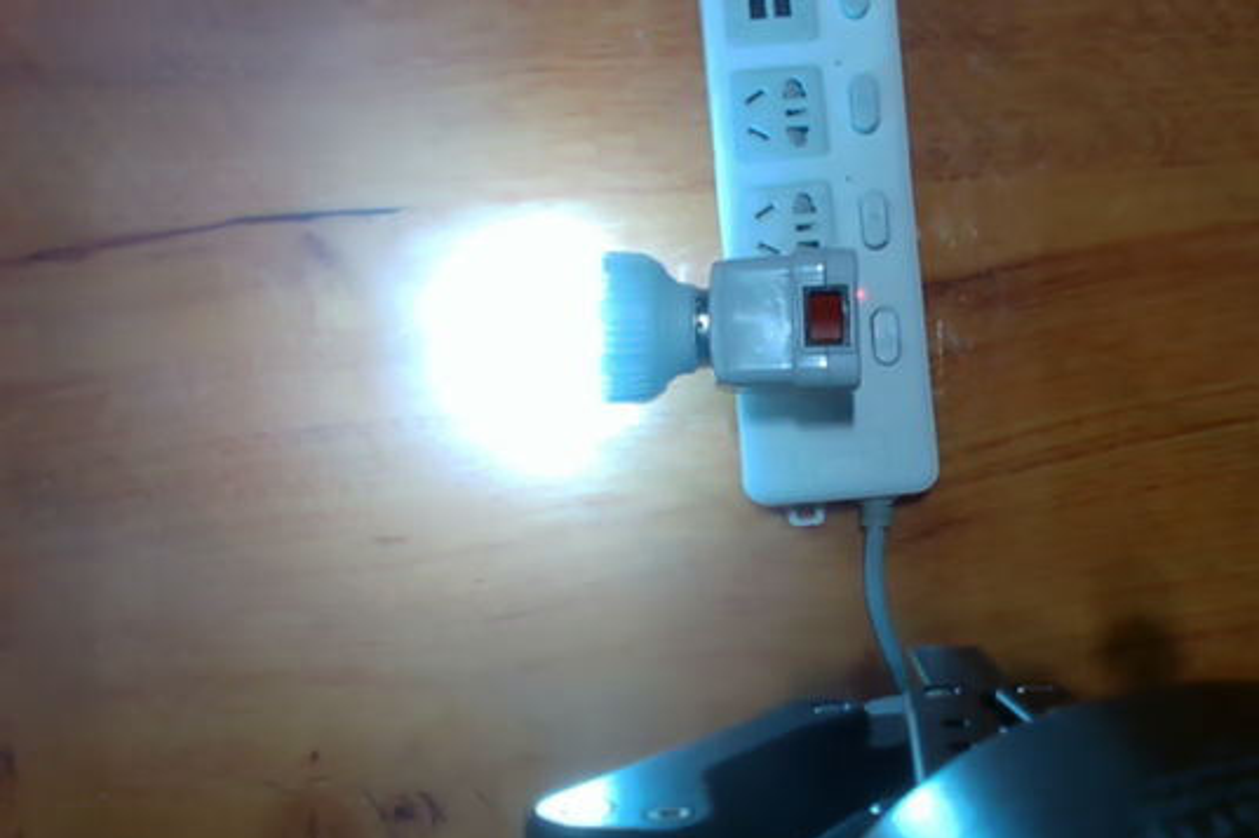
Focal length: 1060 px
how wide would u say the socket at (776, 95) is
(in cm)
3.3 cm
